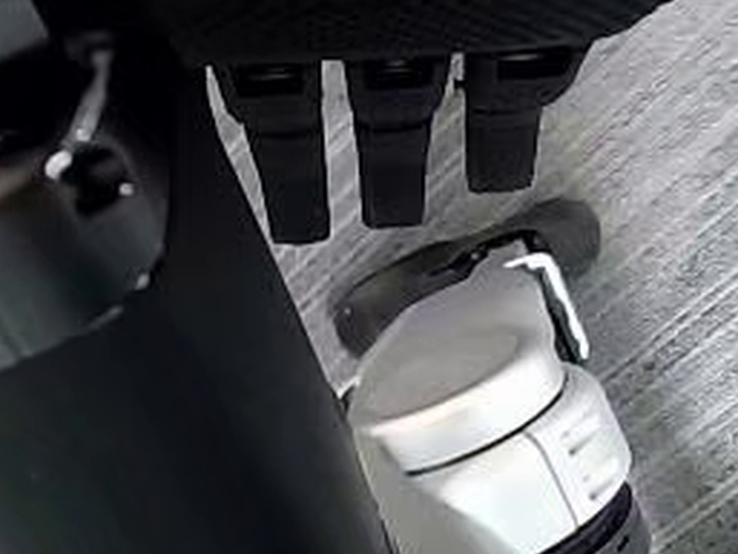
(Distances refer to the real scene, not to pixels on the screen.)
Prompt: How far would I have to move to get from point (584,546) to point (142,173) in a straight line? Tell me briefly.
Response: ~0.291 metres

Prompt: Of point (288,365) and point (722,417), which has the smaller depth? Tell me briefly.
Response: Going with point (288,365).

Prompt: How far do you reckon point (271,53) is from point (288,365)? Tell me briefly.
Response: Around 0.029 metres, point to point.

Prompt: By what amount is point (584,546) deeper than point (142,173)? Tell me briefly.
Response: About 0.254 metres further away.

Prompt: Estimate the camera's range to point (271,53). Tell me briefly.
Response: It's about 0.077 metres away.

